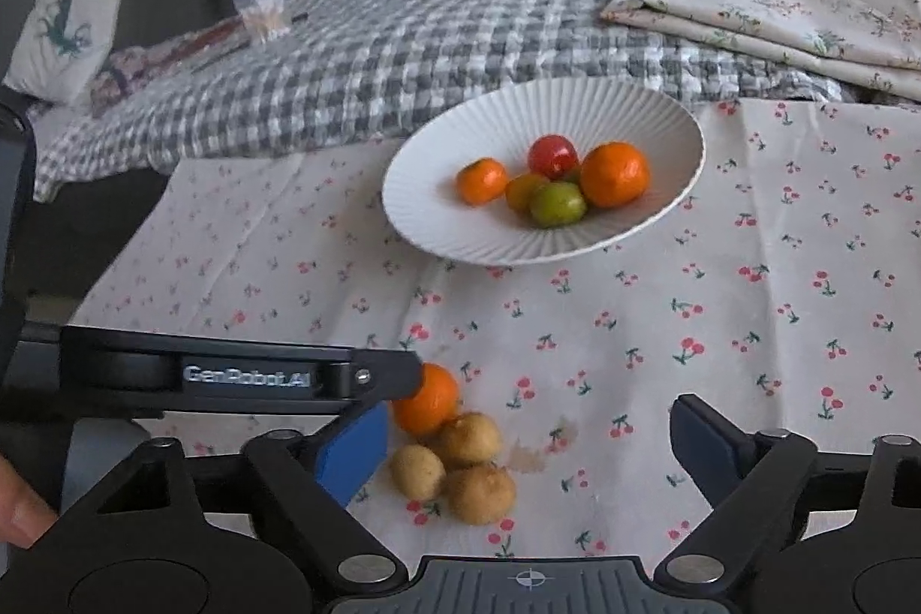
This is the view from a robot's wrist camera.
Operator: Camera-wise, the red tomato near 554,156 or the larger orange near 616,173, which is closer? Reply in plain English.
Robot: In the depth comparison of the red tomato near 554,156 and the larger orange near 616,173, the closer one is the larger orange.
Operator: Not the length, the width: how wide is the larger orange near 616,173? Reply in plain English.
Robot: To grasp the larger orange near 616,173, the gripper must open about 4.2 centimetres.
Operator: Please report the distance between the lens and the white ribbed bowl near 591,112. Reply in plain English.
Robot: Along the camera's viewing axis, the white ribbed bowl near 591,112 is 41.6 centimetres out.
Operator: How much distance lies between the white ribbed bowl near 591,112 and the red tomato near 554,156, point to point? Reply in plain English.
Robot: The distance of the white ribbed bowl near 591,112 from the red tomato near 554,156 is about 7.2 centimetres.
